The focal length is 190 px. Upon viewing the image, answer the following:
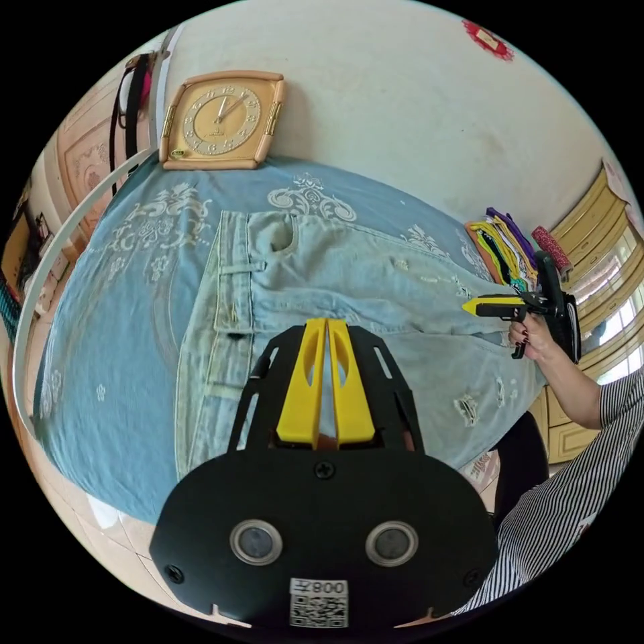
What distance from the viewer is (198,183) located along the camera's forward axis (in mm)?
375

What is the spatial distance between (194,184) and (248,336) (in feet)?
1.648

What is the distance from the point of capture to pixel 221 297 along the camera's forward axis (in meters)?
0.280

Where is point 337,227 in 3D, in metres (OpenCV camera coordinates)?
(0.033, -0.234, 0.403)

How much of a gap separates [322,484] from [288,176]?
0.705 m

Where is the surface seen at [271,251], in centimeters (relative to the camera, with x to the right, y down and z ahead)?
(-9.2, -13.5, 31.1)

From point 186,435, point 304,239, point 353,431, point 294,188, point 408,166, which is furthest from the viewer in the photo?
point 408,166

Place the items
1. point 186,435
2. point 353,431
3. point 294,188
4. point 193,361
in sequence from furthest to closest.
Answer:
point 294,188, point 193,361, point 186,435, point 353,431

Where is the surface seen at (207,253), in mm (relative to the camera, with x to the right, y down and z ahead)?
(-221, -140, 304)

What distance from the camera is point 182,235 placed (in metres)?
0.301

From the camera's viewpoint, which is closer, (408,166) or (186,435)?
(186,435)

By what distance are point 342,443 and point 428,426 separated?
11.68 inches

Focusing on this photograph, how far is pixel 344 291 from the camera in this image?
1.148 feet

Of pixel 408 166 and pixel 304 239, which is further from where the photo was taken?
pixel 408 166

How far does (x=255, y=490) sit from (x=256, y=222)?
0.404 meters

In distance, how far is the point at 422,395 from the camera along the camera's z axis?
287 millimetres

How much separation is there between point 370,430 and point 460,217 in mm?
1305

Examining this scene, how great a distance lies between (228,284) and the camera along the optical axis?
0.294m

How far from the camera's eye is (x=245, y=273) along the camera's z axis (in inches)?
12.01

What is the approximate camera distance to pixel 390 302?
33.9 centimetres

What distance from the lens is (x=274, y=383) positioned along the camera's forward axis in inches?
3.10

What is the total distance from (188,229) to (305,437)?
0.455m
